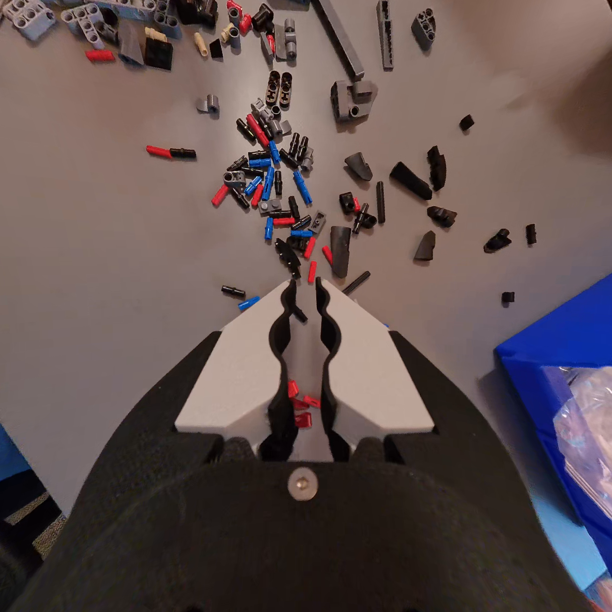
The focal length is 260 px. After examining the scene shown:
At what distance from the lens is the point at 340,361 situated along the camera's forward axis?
82 mm

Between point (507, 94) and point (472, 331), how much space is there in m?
0.20

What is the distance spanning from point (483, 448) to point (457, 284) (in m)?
0.18

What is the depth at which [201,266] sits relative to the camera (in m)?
0.18

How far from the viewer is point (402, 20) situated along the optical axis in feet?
0.67

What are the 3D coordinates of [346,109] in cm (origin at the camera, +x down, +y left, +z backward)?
(-14.2, -3.0, -18.6)

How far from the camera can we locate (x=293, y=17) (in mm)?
191

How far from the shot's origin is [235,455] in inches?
2.24

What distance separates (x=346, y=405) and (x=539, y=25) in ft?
1.19

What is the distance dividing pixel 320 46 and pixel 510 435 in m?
0.34

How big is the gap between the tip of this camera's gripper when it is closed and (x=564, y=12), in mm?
338

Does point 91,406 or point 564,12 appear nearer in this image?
point 91,406

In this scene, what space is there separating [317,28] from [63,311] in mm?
273

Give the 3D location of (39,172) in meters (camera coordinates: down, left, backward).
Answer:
(-0.087, 0.174, -0.167)

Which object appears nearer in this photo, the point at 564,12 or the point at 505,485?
the point at 505,485

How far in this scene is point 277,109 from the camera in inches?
7.38

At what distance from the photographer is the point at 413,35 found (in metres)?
0.20

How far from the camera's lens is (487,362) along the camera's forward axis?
0.696 ft

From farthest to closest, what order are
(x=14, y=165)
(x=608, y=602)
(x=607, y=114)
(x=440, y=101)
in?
(x=608, y=602)
(x=607, y=114)
(x=440, y=101)
(x=14, y=165)

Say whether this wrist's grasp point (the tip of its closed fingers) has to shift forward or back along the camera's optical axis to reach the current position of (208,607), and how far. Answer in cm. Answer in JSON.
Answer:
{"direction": "back", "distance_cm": 11.6}

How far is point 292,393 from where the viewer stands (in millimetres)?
184

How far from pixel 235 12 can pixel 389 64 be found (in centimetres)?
11.8

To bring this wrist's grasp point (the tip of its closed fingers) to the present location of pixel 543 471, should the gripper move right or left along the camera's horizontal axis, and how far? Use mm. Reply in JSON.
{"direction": "right", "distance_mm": 201}

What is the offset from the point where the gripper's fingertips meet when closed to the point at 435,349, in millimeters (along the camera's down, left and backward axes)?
(50, -104, -54)

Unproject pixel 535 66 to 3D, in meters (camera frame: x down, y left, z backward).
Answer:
(-0.206, -0.196, -0.220)

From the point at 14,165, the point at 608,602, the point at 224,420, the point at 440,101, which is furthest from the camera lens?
the point at 608,602
